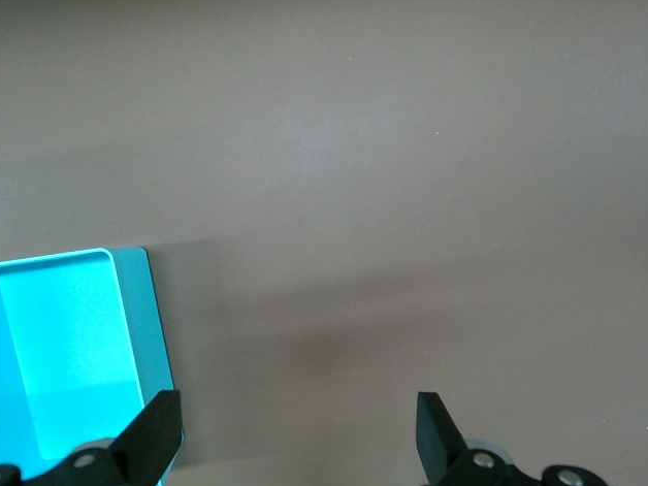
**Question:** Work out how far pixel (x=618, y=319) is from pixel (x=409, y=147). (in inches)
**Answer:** Roughly 15.3 in.

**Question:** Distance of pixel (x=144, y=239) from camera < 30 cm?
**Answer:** No

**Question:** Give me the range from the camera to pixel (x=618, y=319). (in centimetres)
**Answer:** 56.1 cm or so.

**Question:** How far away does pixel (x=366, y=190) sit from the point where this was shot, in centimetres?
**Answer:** Pixel (x=366, y=190) sits about 54.8 cm away.

